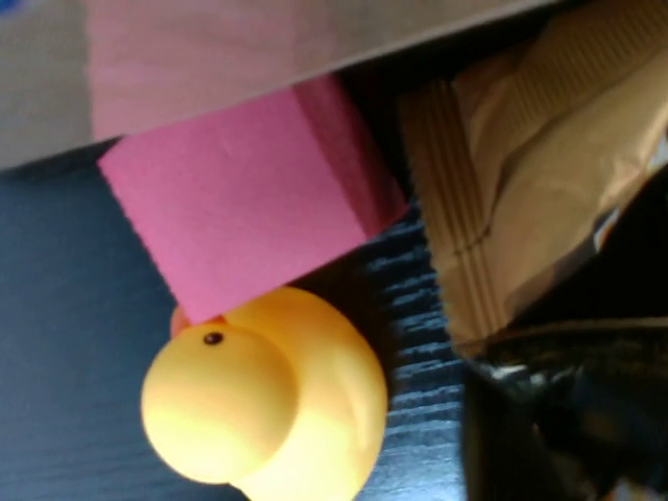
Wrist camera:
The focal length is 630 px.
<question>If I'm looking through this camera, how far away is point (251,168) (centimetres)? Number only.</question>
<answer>10.5</answer>
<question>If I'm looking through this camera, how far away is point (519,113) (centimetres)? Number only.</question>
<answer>9.5</answer>
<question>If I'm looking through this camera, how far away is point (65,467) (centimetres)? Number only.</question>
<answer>18.3</answer>
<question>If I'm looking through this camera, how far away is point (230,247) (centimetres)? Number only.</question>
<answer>10.9</answer>
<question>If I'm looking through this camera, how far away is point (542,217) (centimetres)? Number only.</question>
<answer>9.0</answer>
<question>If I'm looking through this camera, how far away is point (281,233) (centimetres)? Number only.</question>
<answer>10.6</answer>
